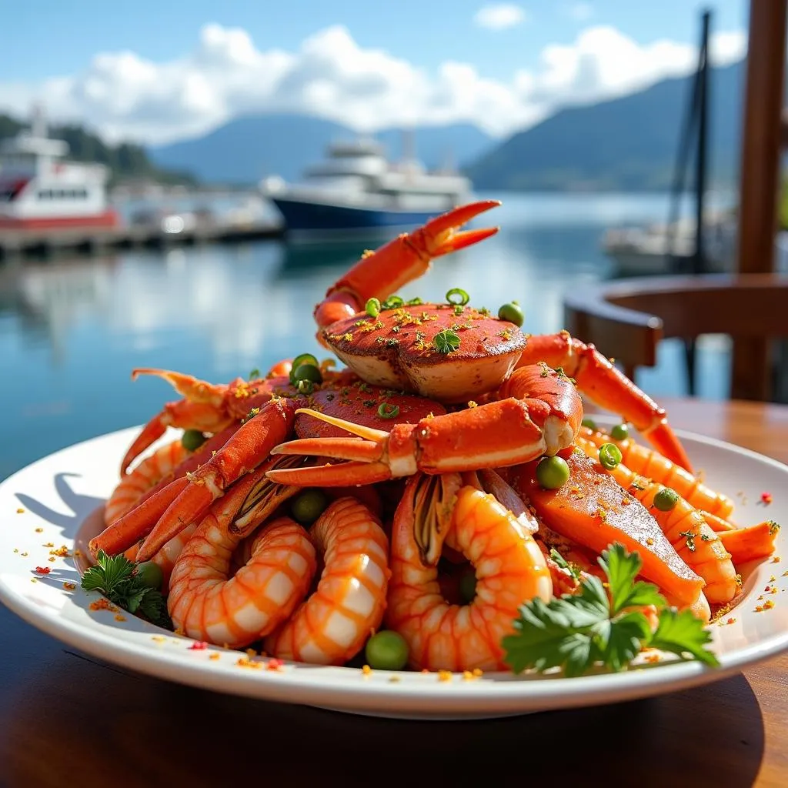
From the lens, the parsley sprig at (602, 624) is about 0.433 metres away.
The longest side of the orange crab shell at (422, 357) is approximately 0.085 metres.
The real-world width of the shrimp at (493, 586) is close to 0.068 metres.
